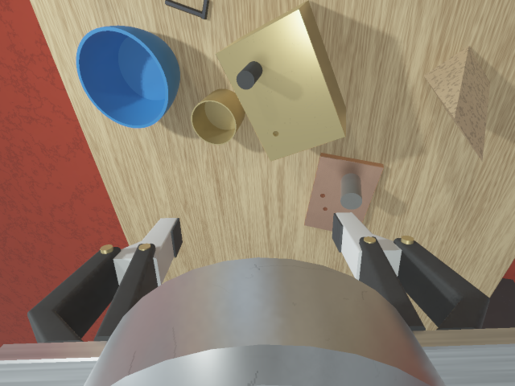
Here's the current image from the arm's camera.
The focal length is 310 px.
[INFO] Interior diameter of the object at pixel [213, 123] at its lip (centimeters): 5
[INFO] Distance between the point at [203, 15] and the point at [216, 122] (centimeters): 12
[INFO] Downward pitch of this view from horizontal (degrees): 52
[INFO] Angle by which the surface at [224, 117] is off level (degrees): 0
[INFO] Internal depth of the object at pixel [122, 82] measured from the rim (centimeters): 5
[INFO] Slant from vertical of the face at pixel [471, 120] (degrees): 21
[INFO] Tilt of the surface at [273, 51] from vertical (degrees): 90
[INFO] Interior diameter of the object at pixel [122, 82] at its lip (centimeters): 10
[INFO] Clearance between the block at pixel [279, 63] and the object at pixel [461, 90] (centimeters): 8
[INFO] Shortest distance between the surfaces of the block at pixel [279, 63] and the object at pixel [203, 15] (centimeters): 4
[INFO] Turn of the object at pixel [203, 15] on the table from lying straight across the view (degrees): 16
